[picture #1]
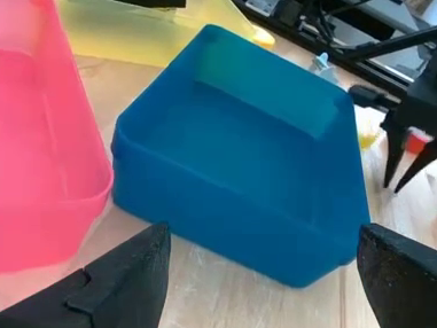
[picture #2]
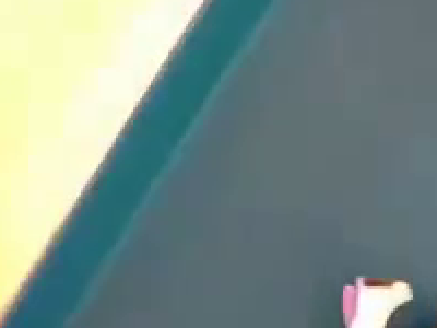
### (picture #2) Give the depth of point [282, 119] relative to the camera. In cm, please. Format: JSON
{"result_cm": 22.7}

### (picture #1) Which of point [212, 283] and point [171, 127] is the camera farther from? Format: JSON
{"result": "point [171, 127]"}

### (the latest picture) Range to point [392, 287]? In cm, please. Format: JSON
{"result_cm": 21.9}

